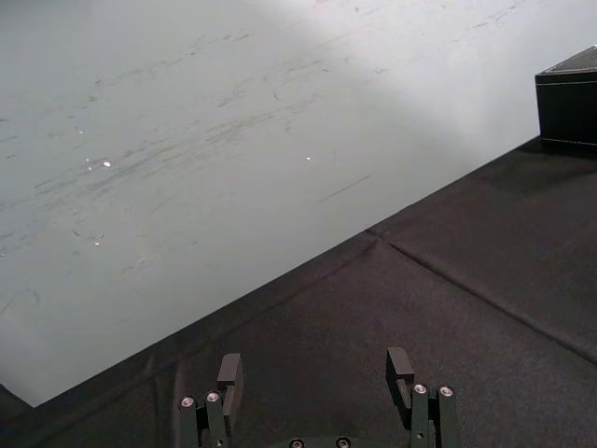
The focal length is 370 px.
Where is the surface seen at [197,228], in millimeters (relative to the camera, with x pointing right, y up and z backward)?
(-175, -7, -622)

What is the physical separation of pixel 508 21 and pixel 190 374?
2.539 ft

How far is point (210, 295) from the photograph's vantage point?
0.66m

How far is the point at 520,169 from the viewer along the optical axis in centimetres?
53.1

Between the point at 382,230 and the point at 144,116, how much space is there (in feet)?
1.32

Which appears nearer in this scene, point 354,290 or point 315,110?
point 354,290

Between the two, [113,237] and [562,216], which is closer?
[562,216]

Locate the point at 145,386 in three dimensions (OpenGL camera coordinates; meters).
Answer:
(-0.197, -0.204, -0.461)

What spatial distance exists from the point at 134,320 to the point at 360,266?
41.2cm

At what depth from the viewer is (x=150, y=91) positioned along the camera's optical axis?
56.1 cm

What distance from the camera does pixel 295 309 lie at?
465 millimetres

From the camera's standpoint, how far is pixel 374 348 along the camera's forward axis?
0.36 meters

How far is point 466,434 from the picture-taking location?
23.8cm

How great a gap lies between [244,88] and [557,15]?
23.57 inches

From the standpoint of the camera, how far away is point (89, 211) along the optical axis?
1.922 feet

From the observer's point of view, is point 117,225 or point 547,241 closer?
point 547,241

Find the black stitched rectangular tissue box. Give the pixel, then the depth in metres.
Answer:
(569, 98), 0.481 metres

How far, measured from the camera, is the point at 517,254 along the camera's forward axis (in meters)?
0.38
